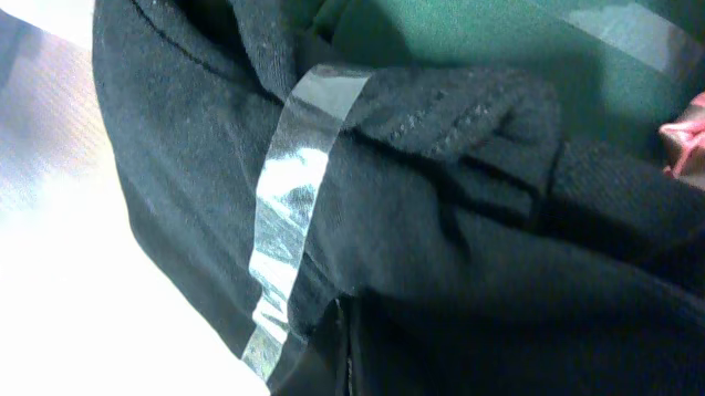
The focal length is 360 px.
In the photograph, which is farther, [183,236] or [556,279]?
[183,236]

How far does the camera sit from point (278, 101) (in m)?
0.10

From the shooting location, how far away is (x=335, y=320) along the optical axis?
79 mm

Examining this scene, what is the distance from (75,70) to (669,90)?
11.77 inches

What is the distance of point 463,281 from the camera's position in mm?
84

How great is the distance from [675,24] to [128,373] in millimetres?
313

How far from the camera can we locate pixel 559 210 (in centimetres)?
8.6

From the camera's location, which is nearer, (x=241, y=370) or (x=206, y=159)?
(x=206, y=159)

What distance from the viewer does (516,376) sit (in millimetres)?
84

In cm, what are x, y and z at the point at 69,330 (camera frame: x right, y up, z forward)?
(-18.6, -8.7, 23.2)

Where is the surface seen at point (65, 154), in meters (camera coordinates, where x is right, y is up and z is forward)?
(-0.182, 0.028, 0.224)

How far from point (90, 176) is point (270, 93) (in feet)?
0.61

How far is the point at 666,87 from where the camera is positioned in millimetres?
124

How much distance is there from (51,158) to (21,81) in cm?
5.8

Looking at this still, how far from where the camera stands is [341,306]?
8.6cm

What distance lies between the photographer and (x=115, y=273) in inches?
8.51

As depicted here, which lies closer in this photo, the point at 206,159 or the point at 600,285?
the point at 600,285

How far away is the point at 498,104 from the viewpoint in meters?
0.08

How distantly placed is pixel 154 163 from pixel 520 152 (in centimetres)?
10.9

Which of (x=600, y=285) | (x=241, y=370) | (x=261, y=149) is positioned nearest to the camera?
(x=600, y=285)

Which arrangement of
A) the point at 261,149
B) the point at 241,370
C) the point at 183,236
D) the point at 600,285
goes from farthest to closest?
1. the point at 241,370
2. the point at 183,236
3. the point at 261,149
4. the point at 600,285

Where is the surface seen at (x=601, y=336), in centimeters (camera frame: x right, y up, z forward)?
(5.4, -3.0, 7.8)
